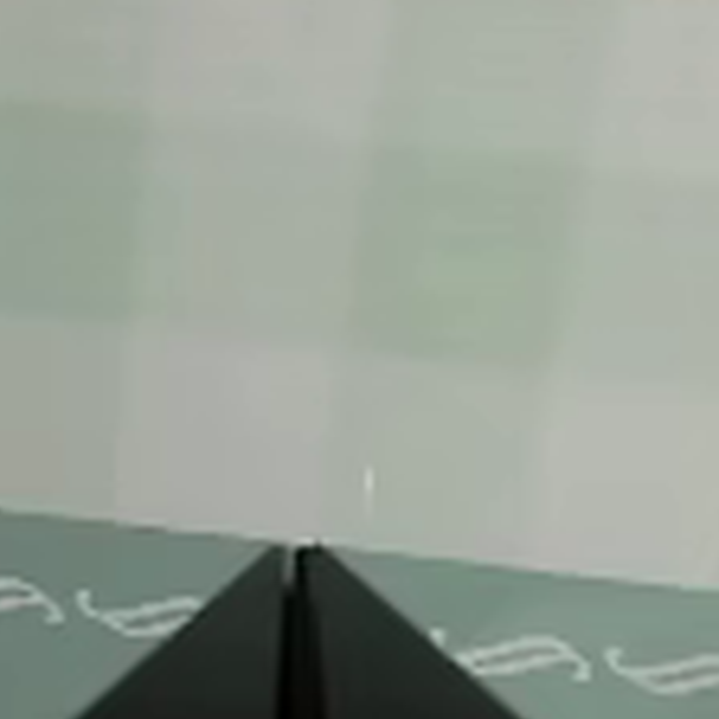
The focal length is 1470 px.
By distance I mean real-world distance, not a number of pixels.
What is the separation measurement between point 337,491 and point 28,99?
96 millimetres

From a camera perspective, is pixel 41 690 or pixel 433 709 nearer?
pixel 433 709

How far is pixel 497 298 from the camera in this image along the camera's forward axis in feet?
0.924

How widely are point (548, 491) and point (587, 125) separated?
0.072 m

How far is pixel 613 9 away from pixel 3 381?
134 millimetres

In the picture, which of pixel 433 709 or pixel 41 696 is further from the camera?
pixel 41 696

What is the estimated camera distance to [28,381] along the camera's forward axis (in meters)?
0.281

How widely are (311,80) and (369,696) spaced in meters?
0.147

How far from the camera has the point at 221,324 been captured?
280 mm

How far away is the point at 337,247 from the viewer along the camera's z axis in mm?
277

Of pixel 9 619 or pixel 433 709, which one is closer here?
pixel 433 709

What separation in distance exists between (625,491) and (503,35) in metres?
0.093

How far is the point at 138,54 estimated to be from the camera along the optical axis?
26.4 cm

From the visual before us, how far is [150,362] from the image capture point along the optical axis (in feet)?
0.923

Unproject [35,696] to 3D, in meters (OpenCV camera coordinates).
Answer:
(-0.066, 0.069, 0.301)

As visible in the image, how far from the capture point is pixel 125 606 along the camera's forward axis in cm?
29.6

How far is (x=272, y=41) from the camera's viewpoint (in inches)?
10.42

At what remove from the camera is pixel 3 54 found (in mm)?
262

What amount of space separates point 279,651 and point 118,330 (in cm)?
12.7

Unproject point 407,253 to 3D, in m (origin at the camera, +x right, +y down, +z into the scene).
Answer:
(0.009, -0.020, 0.278)

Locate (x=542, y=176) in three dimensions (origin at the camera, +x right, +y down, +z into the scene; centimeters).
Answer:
(3.4, -3.4, 27.5)
